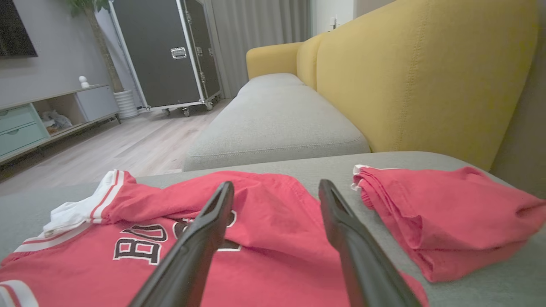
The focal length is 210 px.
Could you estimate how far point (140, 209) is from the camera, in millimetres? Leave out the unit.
245

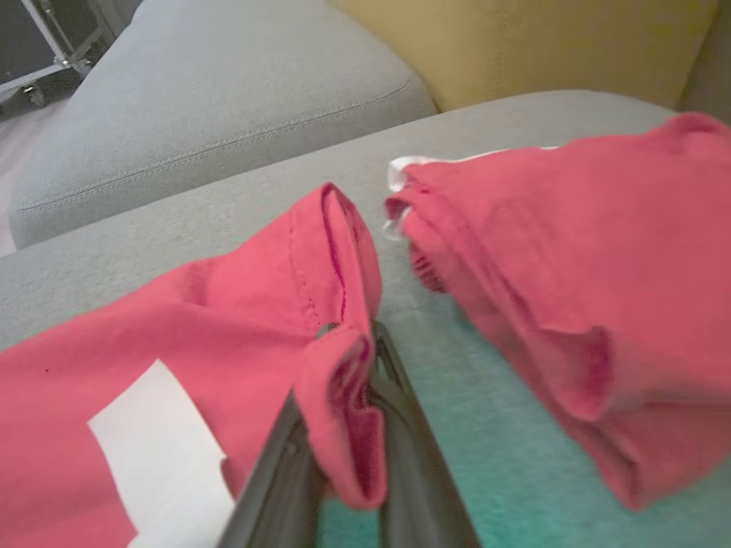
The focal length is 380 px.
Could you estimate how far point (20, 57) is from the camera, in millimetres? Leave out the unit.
1795

